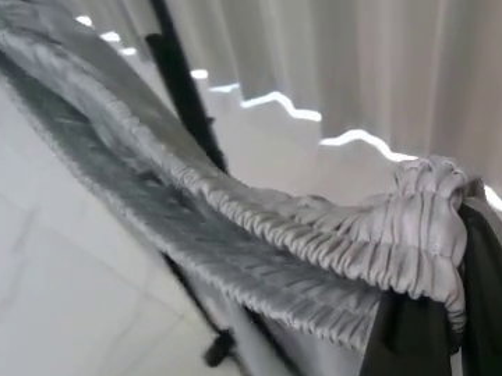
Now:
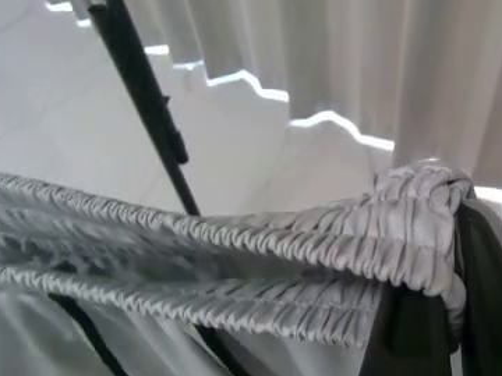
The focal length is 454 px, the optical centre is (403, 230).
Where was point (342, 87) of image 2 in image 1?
[372, 102]
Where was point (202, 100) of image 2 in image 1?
[239, 122]
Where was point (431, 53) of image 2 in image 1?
[462, 70]
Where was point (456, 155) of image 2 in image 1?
[486, 168]
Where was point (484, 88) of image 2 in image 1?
out of view
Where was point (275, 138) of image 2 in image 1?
[307, 157]
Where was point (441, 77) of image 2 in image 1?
[472, 93]
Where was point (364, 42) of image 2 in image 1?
[395, 61]
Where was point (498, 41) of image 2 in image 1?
out of view
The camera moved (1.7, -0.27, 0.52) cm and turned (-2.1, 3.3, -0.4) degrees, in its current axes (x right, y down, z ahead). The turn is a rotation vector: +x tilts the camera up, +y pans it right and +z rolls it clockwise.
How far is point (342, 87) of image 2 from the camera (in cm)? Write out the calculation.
Match in image 1: (372, 102)
Lens distortion: small
Corrected for the turn = (372, 102) rotated by (2.1, -3.3, 0.4) degrees = (346, 83)
Parallax in x = 346 - 342 = 4 px, too small to triangulate
Depth ≈ 149.0 cm
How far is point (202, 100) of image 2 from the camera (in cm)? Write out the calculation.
Match in image 1: (239, 122)
Lens distortion: small
Corrected for the turn = (239, 122) rotated by (2.1, -3.3, 0.4) degrees = (208, 100)
Parallax in x = 208 - 202 = 6 px, too small to triangulate
Depth ≈ 163.4 cm
